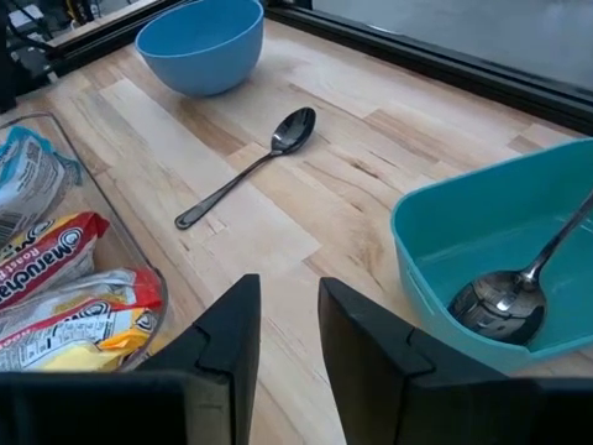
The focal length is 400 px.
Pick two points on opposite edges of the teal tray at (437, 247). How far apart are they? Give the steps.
Actual span ~ 11.1 cm
Opposite edges: (506, 162), (566, 352)
Apparent span = sqrt((566 - 506)**2 + (352 - 162)**2) = 199 px
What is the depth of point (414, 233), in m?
0.26
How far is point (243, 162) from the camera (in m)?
0.39
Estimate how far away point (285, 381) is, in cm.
24.2
